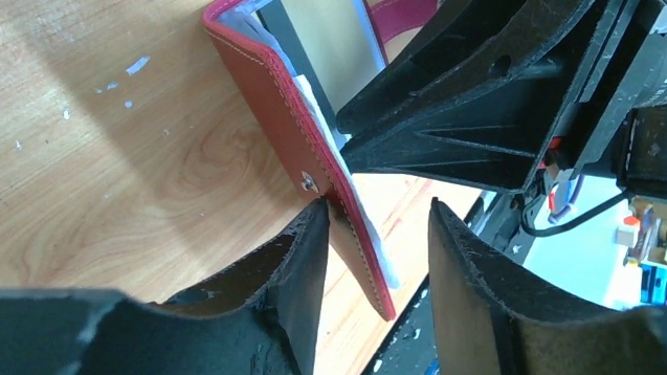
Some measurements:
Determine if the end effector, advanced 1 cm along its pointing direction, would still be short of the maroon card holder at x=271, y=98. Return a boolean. True
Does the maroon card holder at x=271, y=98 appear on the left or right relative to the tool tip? Left.
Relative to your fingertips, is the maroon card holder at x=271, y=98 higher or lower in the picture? Higher.
